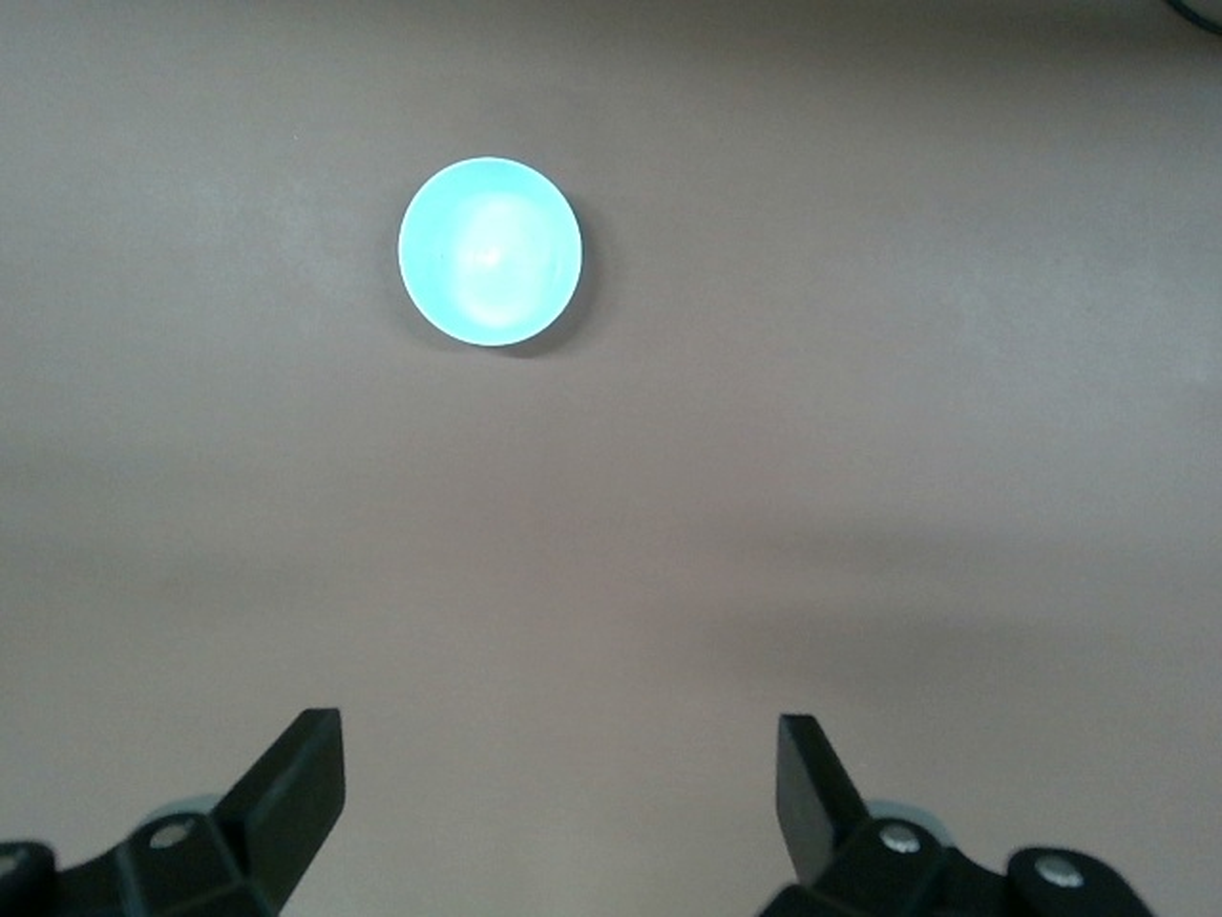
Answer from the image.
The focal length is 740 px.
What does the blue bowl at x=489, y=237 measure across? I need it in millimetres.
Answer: approx. 121 millimetres
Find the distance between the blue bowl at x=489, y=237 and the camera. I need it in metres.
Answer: approx. 0.516 metres
